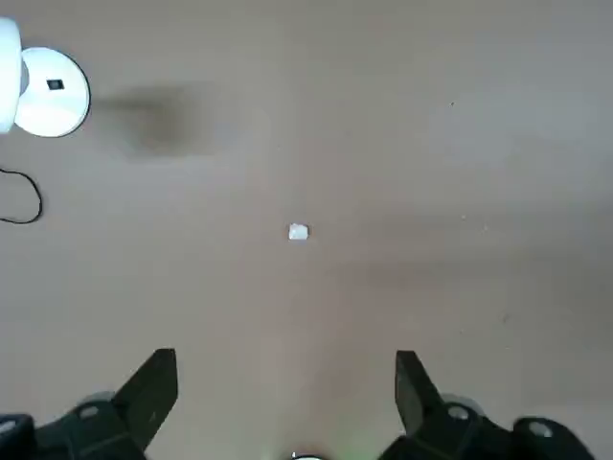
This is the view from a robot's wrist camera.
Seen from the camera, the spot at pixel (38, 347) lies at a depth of 27 inches.
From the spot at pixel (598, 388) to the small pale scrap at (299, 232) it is 25 inches.
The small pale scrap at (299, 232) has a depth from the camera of 25 inches.
